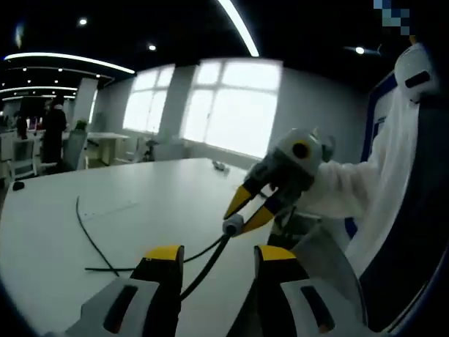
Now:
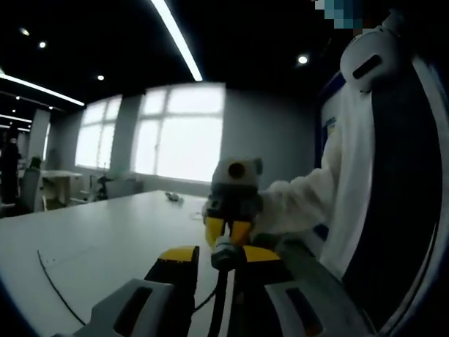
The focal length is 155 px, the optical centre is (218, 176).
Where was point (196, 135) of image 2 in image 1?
[250, 110]
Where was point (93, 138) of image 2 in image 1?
[143, 104]
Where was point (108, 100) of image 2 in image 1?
[159, 68]
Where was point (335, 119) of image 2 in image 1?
[385, 119]
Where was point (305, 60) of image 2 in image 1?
[362, 51]
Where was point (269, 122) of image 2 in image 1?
[324, 108]
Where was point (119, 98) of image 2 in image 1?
[171, 67]
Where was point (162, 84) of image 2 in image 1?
[217, 56]
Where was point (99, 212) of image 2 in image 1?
[142, 173]
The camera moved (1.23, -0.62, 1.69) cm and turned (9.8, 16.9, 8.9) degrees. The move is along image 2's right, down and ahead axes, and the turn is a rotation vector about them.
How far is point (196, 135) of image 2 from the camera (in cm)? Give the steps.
Match in image 1: (250, 110)
Lens distortion: too large to triangulate
Depth by eye ~ 246.6 cm
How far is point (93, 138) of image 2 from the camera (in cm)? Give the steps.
Match in image 1: (143, 104)
Lens distortion: too large to triangulate
Depth by eye ~ 272.0 cm
